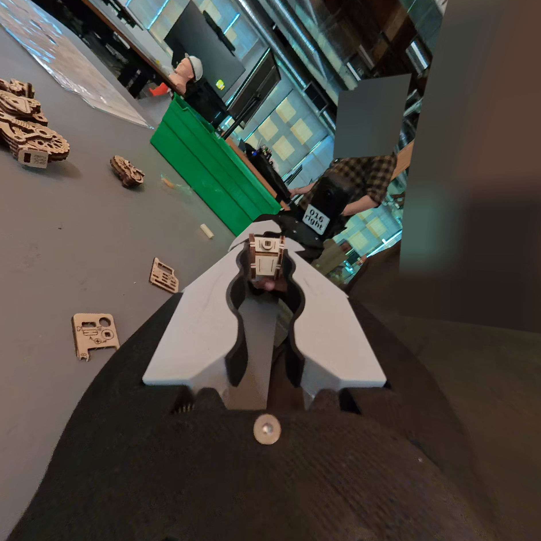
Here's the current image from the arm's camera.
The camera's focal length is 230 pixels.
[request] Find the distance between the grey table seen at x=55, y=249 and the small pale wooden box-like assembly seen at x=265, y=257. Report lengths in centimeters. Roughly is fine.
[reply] 14 centimeters
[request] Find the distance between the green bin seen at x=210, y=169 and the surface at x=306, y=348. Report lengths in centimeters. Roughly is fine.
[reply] 47 centimeters
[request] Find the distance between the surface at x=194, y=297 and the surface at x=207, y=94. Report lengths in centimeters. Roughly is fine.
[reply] 354 centimeters
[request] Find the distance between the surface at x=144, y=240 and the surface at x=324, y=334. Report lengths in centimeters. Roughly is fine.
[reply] 23 centimeters
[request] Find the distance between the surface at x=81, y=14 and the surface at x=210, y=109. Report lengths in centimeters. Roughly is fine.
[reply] 138 centimeters
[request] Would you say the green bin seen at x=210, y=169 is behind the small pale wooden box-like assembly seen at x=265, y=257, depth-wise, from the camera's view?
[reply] yes
